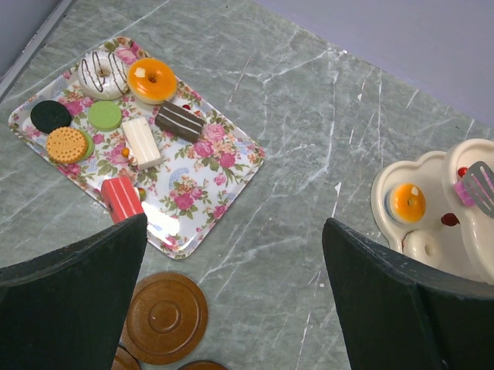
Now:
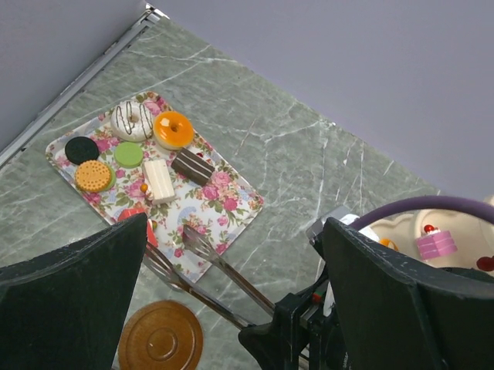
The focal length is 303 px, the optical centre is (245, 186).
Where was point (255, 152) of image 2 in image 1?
[252, 96]
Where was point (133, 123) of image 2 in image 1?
[103, 78]
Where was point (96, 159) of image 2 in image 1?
[67, 125]
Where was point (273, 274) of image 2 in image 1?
[281, 232]
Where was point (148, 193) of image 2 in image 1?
[130, 158]
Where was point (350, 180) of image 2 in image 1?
[366, 118]
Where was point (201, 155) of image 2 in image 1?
[189, 107]
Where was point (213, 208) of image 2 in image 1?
[208, 167]
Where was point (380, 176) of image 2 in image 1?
[402, 109]
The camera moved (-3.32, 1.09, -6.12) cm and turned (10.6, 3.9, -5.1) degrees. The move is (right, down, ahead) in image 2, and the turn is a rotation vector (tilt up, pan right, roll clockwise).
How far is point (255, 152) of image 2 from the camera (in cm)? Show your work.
Same point in image 1: (252, 96)
Lens distortion: small
With the camera's turn undone = (252, 96) rotated by (-10.6, -3.9, 5.1) degrees = (237, 154)
Disparity in x = 237 − 255 = -18 px
Pixels from centre = 237 − 245 = -8 px
Depth = (focal length × move right − pixels from centre × move ahead) ÷ disparity = (303 × (-3.32) − (-8) × (-6.12)) ÷ (-18) = (-1005.96 − 48.96) ÷ (-18) = -1054.92 ÷ (-18) = 58.6 cm
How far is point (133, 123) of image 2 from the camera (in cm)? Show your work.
Same point in image 1: (103, 78)
Lens distortion: small
With the camera's turn undone = (103, 78) rotated by (-10.6, -3.9, 5.1) degrees = (93, 123)
Disparity in x = 93 − 133 = -40 px
Pixels from centre = 93 − 245 = -152 px
Depth = (focal length × move right − pixels from centre × move ahead) ÷ disparity = (303 × (-3.32) − (-152) × (-6.12)) ÷ (-40) = (-1005.96 − 930.24) ÷ (-40) = -1936.2 ÷ (-40) = 48.4 cm
